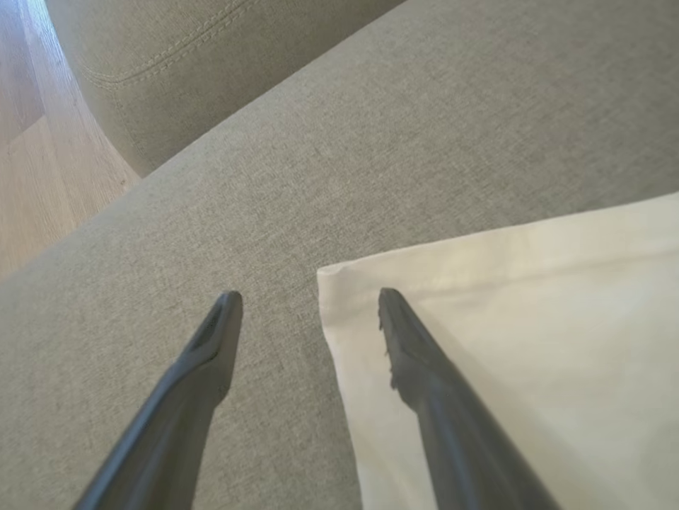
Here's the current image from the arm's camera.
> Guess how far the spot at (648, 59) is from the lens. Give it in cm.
12.7 centimetres
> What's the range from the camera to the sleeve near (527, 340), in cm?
10.5 centimetres
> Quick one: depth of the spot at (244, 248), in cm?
14.1 centimetres
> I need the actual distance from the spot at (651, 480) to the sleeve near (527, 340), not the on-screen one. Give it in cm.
4.3 centimetres
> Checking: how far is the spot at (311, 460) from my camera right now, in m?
0.107 metres
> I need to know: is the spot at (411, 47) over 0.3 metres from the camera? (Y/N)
N
